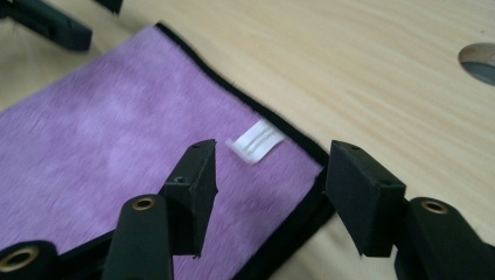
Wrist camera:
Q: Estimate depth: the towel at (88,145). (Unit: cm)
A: Roughly 16.0 cm.
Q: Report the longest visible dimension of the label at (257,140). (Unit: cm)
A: It's 3.0 cm long.
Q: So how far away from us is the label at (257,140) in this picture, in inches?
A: 5.9 in from the camera.
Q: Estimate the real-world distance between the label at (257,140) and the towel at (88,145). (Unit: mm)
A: About 107 mm.
